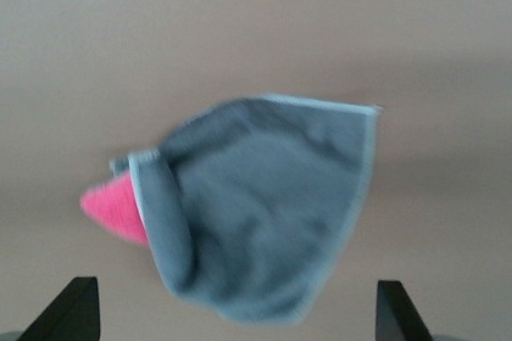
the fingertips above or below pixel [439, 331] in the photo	above
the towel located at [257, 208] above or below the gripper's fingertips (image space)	above
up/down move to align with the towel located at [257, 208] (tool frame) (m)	down by 0.038
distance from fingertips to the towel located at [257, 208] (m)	0.217
